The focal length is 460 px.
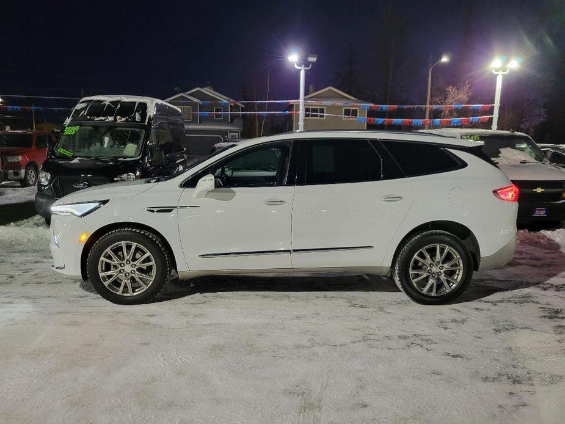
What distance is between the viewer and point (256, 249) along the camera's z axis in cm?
468

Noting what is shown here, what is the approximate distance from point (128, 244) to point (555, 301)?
455 cm

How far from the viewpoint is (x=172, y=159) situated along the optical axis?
418 inches

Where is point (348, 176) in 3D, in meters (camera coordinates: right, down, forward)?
(0.68, -0.37, 4.76)

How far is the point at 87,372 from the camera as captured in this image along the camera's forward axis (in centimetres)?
334

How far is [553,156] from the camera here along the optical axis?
9.92 meters

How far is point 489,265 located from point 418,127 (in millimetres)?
47183

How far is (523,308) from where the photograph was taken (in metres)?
4.70

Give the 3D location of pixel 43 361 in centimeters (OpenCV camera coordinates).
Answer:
(-181, 114, 347)

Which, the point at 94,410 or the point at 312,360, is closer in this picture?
the point at 94,410

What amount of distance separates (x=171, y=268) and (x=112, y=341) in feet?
3.51

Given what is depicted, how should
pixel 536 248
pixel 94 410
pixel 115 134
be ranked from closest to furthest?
1. pixel 94 410
2. pixel 536 248
3. pixel 115 134

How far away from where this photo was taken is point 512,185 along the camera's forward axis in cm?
481

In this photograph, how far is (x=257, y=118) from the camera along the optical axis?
158ft

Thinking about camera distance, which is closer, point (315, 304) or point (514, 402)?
point (514, 402)

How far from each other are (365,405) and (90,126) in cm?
832

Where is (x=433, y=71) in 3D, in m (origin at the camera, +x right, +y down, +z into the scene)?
(16.64, -15.46, 50.53)

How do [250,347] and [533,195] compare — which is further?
[533,195]

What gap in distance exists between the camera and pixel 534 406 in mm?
2953

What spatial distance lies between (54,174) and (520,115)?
177 ft

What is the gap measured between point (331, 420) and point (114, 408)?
4.48ft

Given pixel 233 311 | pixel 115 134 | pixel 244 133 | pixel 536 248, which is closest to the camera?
pixel 233 311

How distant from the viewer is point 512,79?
52.5 meters
